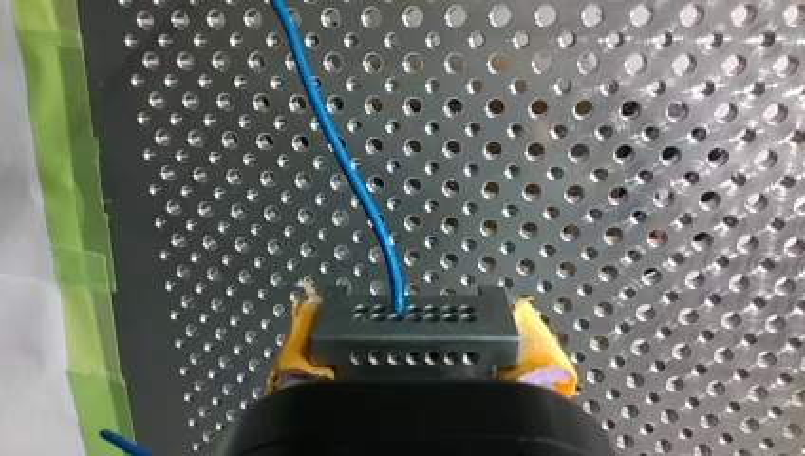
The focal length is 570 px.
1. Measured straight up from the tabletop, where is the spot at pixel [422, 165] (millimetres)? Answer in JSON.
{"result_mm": 0}
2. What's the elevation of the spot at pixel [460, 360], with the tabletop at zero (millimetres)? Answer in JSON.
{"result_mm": 184}
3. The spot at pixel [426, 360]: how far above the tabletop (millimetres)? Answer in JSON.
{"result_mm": 186}
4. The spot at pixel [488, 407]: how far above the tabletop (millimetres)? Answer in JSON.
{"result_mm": 215}
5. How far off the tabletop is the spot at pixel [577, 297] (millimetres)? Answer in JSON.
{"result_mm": 0}
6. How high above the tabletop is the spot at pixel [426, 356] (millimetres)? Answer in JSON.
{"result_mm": 186}
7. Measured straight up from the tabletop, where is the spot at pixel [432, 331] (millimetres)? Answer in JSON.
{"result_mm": 183}
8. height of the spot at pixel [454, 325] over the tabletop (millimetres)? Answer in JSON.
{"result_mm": 179}
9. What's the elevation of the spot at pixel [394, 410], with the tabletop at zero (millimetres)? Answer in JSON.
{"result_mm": 218}
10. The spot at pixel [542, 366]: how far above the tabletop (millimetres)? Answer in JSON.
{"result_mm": 180}
